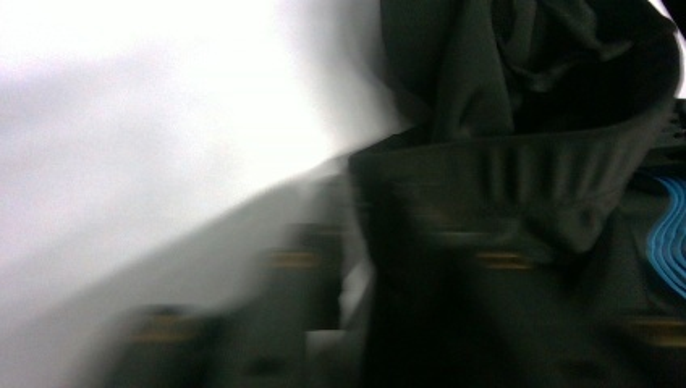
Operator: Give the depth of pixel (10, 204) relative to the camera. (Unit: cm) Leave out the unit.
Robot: 8.0
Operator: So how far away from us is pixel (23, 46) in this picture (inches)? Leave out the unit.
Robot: 3.5
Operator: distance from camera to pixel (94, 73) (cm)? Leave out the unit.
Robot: 9.4
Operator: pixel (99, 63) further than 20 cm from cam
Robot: No.
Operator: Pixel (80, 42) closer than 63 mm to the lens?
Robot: No.
